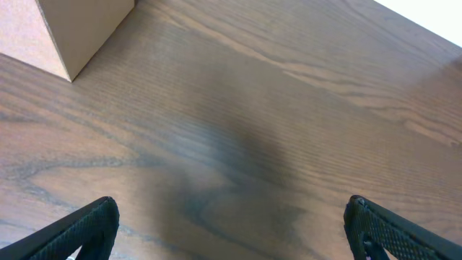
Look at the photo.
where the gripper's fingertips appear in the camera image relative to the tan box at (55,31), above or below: Below.
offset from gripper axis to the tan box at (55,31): Left: 13.4 cm / up: 6.5 cm.
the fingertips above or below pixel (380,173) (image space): Below.
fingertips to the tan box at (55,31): 19.2 cm.
